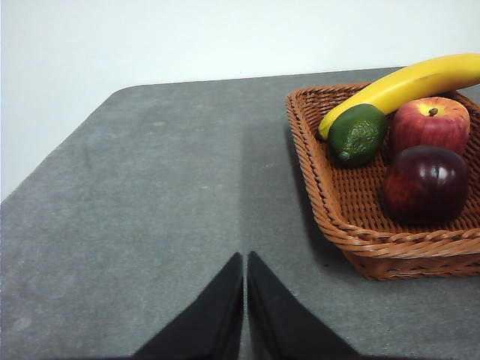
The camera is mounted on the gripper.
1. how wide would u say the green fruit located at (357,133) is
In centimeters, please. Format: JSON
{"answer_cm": 5.2}
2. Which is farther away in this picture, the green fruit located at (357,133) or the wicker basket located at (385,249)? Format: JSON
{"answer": "green fruit"}
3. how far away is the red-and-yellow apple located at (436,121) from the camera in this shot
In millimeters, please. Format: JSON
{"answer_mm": 304}
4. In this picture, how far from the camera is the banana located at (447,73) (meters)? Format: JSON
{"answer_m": 0.365}
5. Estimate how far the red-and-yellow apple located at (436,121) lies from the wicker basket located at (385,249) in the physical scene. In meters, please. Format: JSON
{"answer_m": 0.162}
